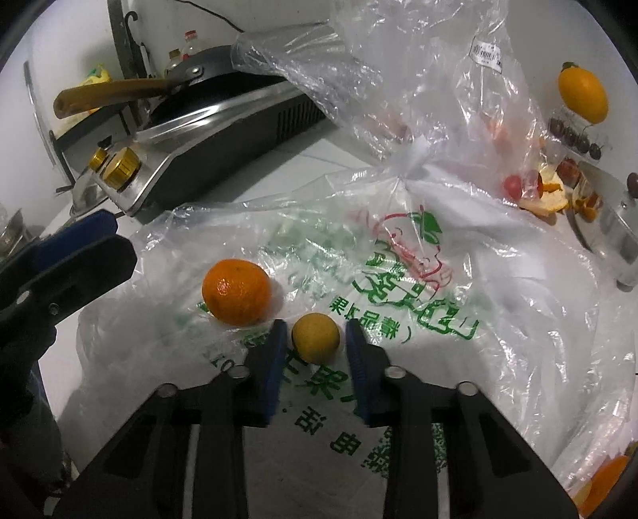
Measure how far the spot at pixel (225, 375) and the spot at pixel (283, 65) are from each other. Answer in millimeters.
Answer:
330 mm
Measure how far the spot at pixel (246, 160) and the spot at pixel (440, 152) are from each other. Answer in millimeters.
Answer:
217 mm
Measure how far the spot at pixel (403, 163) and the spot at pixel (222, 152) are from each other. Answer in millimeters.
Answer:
179 mm
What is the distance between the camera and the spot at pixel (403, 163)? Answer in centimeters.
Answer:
13.5 cm
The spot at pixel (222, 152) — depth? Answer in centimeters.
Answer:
22.1 cm
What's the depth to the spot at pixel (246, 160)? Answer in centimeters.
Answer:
27.5 cm
